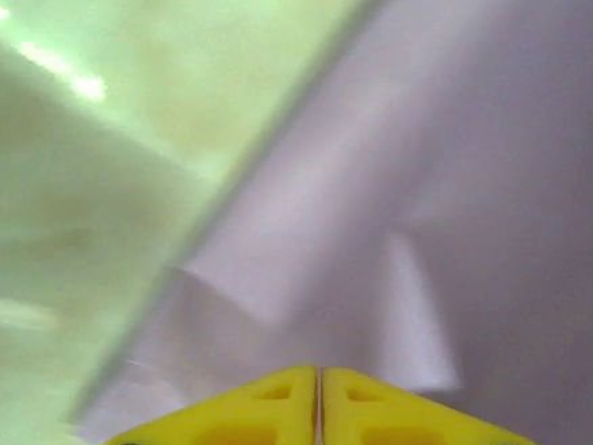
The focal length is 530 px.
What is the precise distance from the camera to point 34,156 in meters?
0.094

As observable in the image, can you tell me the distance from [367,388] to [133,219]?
6.0cm

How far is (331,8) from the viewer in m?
0.121

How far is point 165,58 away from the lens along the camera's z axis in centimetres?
10.1

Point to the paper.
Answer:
[542, 139]

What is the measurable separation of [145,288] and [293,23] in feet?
0.225

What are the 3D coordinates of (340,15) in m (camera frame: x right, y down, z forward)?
(0.010, -0.049, 0.123)

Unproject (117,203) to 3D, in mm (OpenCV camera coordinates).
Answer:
(-36, -4, 109)

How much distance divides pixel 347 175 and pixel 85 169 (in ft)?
0.241

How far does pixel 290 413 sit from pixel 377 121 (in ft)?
0.315

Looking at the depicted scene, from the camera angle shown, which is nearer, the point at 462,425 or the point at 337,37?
the point at 462,425

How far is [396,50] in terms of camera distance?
14.1 cm

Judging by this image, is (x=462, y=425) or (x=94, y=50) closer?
(x=462, y=425)

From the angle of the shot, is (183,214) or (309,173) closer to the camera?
(183,214)

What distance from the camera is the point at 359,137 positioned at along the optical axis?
14.8cm

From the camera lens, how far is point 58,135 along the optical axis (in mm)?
95

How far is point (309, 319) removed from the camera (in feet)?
0.542

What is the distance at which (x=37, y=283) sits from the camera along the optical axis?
0.106 meters
